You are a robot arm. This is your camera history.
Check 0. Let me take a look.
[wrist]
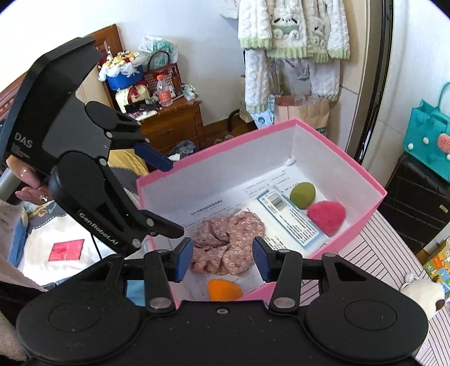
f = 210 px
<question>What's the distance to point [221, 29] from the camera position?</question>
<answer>Approximately 106.1cm</answer>
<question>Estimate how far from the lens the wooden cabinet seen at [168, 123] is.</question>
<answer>Approximately 103.2cm</answer>
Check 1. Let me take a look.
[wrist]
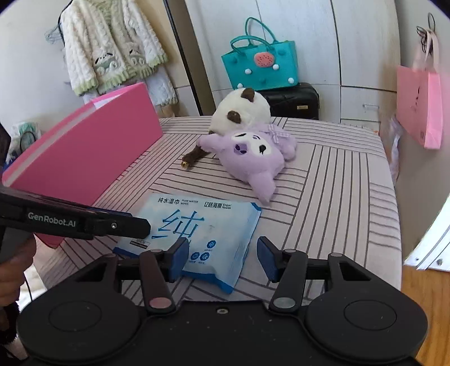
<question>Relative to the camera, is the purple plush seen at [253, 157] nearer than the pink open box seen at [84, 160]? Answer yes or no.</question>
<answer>Yes</answer>
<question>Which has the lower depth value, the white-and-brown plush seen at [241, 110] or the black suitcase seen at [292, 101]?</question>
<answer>The white-and-brown plush</answer>
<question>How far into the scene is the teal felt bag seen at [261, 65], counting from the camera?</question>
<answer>Approximately 72.1cm</answer>
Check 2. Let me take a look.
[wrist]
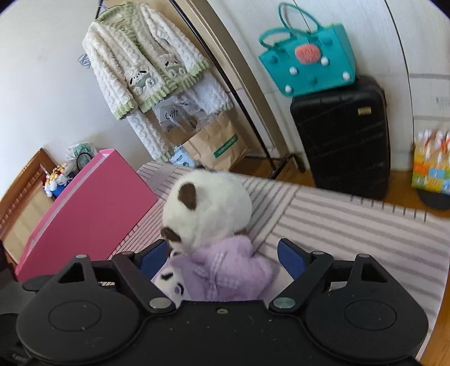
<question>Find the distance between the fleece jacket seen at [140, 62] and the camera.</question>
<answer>Approximately 82.5cm</answer>
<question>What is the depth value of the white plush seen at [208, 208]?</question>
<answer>Approximately 15.4cm</answer>
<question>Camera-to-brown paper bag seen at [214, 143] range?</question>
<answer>Approximately 116.1cm</answer>
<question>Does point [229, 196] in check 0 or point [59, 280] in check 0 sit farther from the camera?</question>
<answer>Point [59, 280] in check 0</answer>
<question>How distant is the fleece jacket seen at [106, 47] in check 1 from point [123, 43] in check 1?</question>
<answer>Approximately 11.7cm</answer>
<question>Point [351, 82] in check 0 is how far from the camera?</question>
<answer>Approximately 87.2cm</answer>
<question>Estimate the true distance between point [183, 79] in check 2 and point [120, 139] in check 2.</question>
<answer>Approximately 76.7cm</answer>
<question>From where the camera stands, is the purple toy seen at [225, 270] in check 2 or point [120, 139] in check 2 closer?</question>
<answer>The purple toy seen at [225, 270] in check 2</answer>
